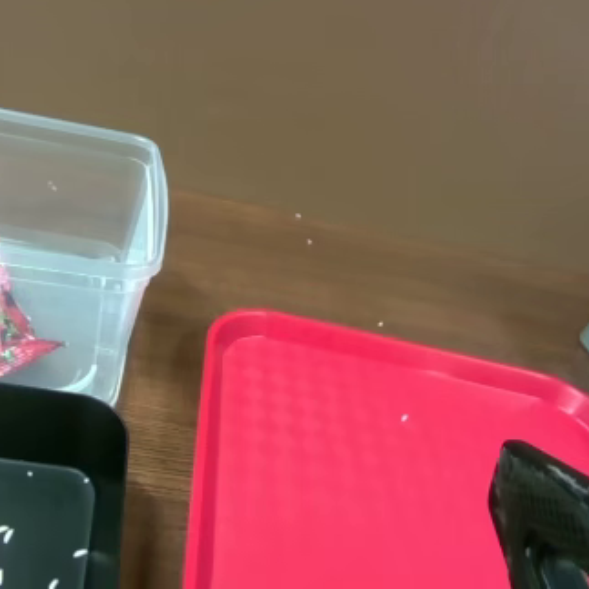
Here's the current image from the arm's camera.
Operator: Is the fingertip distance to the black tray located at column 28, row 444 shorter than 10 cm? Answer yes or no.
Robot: no
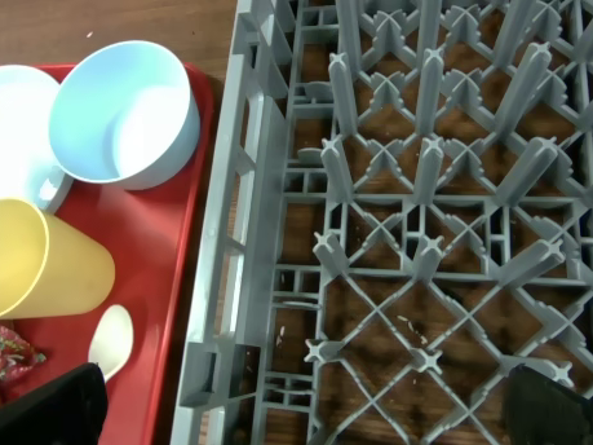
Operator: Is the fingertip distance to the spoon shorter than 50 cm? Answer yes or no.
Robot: yes
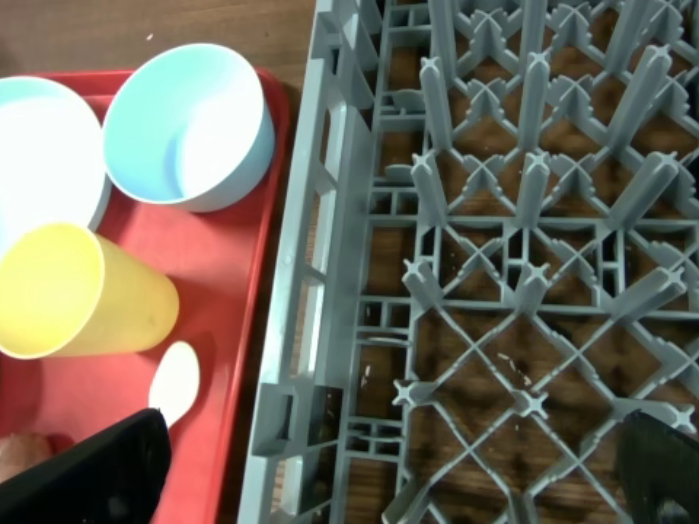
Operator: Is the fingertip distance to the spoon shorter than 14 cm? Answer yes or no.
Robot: no
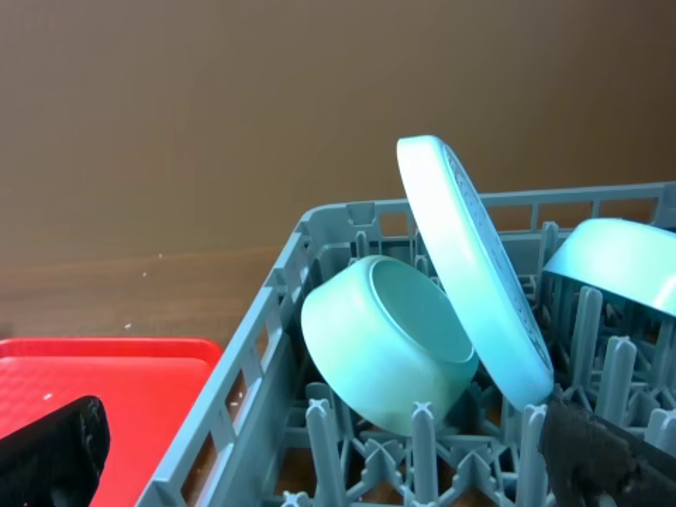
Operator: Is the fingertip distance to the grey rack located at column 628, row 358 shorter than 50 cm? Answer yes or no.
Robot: yes
